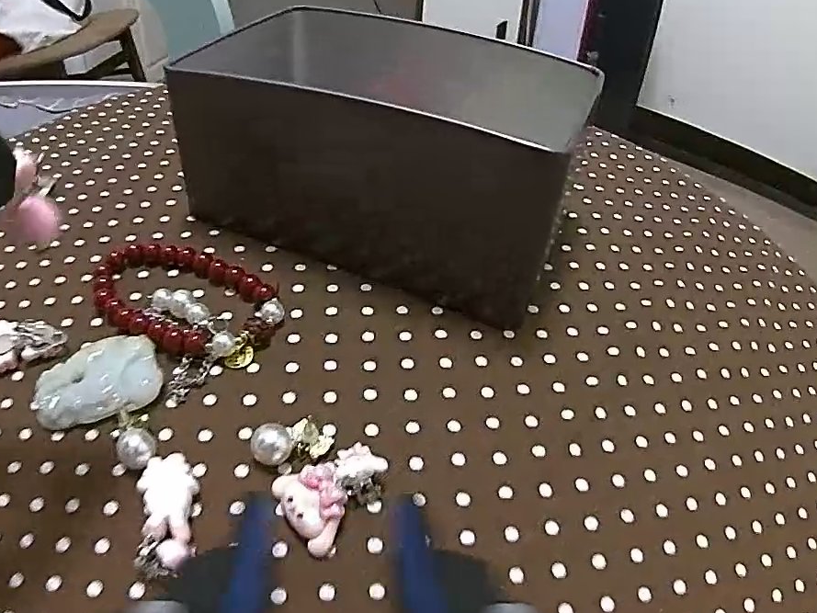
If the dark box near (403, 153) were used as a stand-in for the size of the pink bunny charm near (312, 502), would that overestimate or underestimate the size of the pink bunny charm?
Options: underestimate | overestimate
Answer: overestimate
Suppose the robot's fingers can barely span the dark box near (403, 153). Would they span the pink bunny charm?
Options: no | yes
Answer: yes
